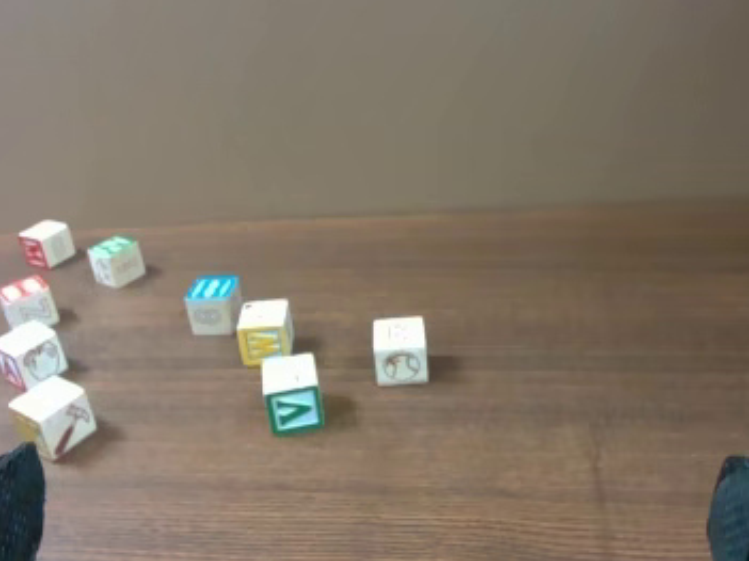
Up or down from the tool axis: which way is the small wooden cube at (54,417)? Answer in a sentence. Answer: For pointing at the small wooden cube at (54,417), the required vertical shift in the gripper frame is down.
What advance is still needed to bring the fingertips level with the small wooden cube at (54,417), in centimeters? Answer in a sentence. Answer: In the pointing direction, the distance still to close between the jaws and the small wooden cube at (54,417) is 22.1 cm.
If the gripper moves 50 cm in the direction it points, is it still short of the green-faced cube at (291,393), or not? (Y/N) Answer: N
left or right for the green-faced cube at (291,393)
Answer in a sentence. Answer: Horizontally, the green-faced cube at (291,393) is offset from the gripper to the left.
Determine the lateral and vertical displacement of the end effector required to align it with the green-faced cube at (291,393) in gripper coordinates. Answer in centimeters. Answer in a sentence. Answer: The sideways and vertical offset from the gripper's axis to the green-faced cube at (291,393) is 4.8 cm left and 15.9 cm down.
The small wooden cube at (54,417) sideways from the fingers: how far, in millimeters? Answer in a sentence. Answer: Taken left-right from the claw, the small wooden cube at (54,417) is located 174 mm left.
